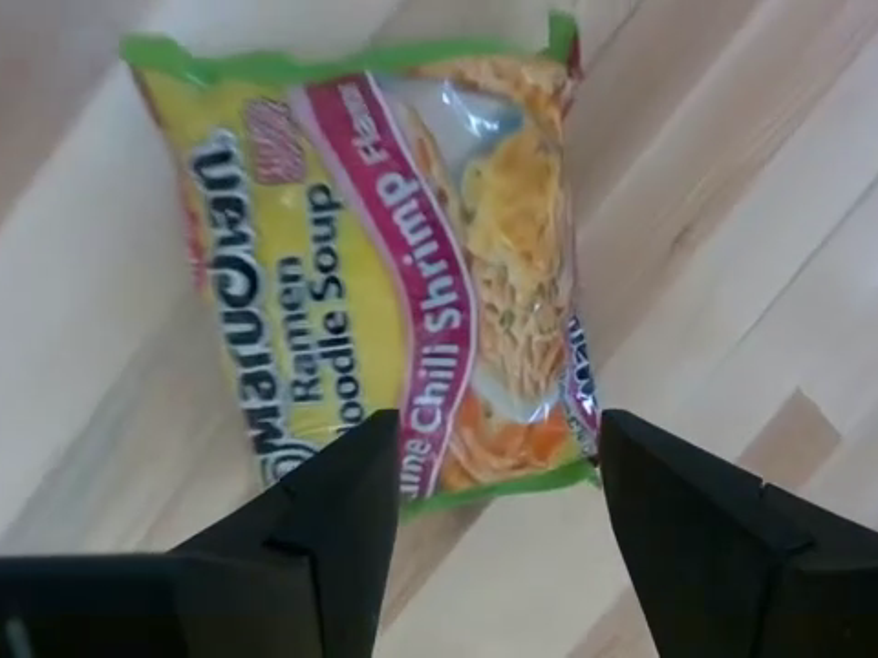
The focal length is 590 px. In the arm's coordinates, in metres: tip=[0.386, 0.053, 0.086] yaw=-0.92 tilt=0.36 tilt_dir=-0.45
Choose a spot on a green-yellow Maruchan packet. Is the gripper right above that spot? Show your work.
Green-yellow Maruchan packet: pixel (370, 163)
Going straight down, the gripper lands at: (426, 375)
Gap right in the image: about -0.014 m
Gap up in the image: about 0.052 m
Image right, in the arm's axes = (cos(yaw), sin(yaw)) = (cos(-0.92), sin(-0.92)) = (0.606, -0.796)
Image up, in the arm's axes = (-sin(yaw), cos(yaw)) = (0.796, 0.606)
Move = gap right * image right + gap up * image up = -0.014 * (0.606, -0.796) + 0.052 * (0.796, 0.606) = (0.033, 0.043) m
Target = tip + move = (0.386, 0.053) + (0.033, 0.043) = (0.419, 0.096) m
Distance to move = sqrt(0.033^2 + 0.043^2) = 0.054 m
Lined up (within 0.02 m)? 0.054 >= 0.02, so no
